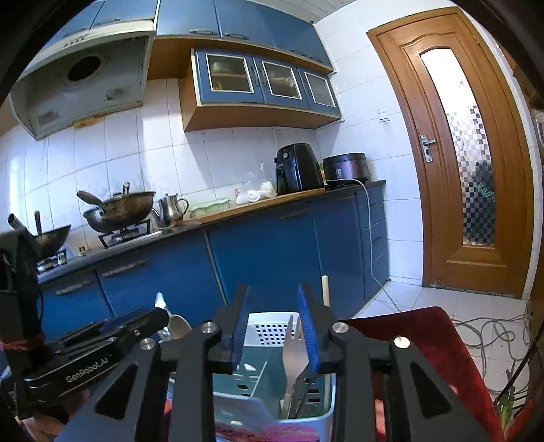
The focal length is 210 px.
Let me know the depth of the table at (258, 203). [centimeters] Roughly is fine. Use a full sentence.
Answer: The camera sees the table at (258, 203) at a depth of 73 cm.
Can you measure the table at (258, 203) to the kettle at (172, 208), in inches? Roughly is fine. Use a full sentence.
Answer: Between the table at (258, 203) and the kettle at (172, 208), the distance is 19 in.
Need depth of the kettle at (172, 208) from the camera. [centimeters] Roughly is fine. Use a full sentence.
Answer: Along the camera's viewing axis, the kettle at (172, 208) is 93 cm out.
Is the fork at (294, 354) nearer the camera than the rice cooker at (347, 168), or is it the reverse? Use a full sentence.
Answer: Of the fork at (294, 354) and the rice cooker at (347, 168), the lower depth value goes to the fork.
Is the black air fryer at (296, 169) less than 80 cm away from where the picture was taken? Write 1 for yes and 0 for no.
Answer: 0
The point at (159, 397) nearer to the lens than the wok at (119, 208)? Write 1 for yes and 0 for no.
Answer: 1
